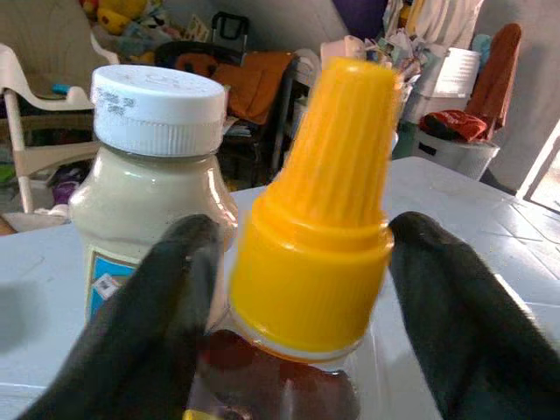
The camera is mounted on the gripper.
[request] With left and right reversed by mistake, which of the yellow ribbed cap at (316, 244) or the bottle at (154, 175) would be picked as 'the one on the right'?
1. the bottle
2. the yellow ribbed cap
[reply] 1
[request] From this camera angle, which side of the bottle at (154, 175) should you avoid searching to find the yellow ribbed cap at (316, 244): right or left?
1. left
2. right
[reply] 1
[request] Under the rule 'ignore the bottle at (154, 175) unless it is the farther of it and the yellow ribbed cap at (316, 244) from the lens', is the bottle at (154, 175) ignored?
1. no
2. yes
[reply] 1
